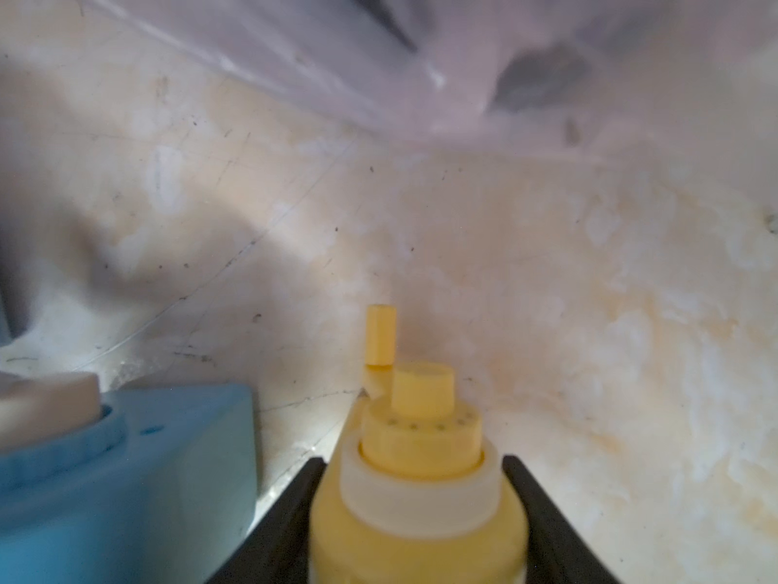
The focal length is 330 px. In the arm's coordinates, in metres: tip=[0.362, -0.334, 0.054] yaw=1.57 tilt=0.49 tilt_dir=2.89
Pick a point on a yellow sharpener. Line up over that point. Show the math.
Yellow sharpener: at (417, 504)
Where the gripper would land: (409, 474)
Offset right in the picture ≈ -0.003 m
Offset up in the picture ≈ 0.011 m, ignoring height (the point only appears below the landing spot because of the viewpoint)
Picture right, in the arm's axes = (cos(yaw), sin(yaw)) = (cos(1.57), sin(1.57)) = (0.001, 1.000)
Picture up, in the arm's axes = (-sin(yaw), cos(yaw)) = (-1.000, 0.001)
Move = offset right × picture right + offset up × picture up = -0.003 × (0.001, 1.000) + 0.011 × (-1.000, 0.001) = (-0.011, -0.003) m
New position = tip + move = (0.362, -0.334) + (-0.011, -0.003) = (0.351, -0.337) m
Length of the move = √((-0.011)² + (-0.003)²) = 0.011 m
Lined up before the move (within 0.02 m)? 0.011 < 0.02, so yes
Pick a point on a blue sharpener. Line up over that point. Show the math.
Blue sharpener: at (89, 480)
Where the gripper would land: (409, 474)
Offset right in the picture ≈ -0.066 m
Offset up in the picture ≈ 0.015 m
Picture right, in the arm's axes = (cos(yaw), sin(yaw)) = (cos(1.57), sin(1.57)) = (0.001, 1.000)
Picture up, in the arm's axes = (-sin(yaw), cos(yaw)) = (-1.000, 0.001)
Move = offset right × picture right + offset up × picture up = -0.066 × (0.001, 1.000) + 0.015 × (-1.000, 0.001) = (-0.015, -0.066) m
New position = tip + move = (0.362, -0.334) + (-0.015, -0.066) = (0.347, -0.400) m
Length of the move = √((-0.015)² + (-0.066)²) = 0.068 m
Lined up before the move (within 0.02 m)? 0.068 ≥ 0.02, so no
